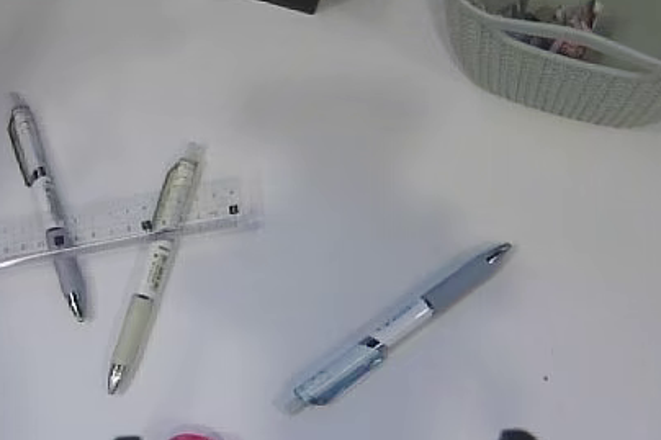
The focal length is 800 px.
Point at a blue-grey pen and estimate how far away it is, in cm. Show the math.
Position in the image: (370, 352)
Edges: (289, 411), (511, 247)
Size in pixels = sqrt((511 - 289)^2 + (411 - 247)^2) = 276 px
True size: about 14.6 cm
Depth = focal length * true size / size in pixels = 800 * 14.6 / 276 = 42.3 cm
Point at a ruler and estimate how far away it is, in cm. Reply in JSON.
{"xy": [115, 221], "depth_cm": 45.5}
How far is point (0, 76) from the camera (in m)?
0.497
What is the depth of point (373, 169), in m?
0.454
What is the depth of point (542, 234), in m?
0.433
